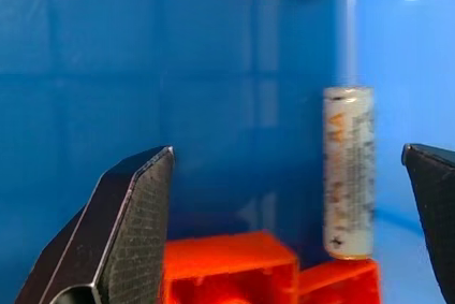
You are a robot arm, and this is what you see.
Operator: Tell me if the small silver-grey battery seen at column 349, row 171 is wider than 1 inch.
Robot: no
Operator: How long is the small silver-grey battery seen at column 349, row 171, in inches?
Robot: 1.9 inches
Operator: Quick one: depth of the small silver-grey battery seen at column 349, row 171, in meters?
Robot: 0.117 meters
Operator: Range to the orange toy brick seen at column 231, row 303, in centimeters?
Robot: 10.3 centimeters
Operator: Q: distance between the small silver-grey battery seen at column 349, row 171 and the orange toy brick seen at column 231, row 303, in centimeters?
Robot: 4.7 centimeters
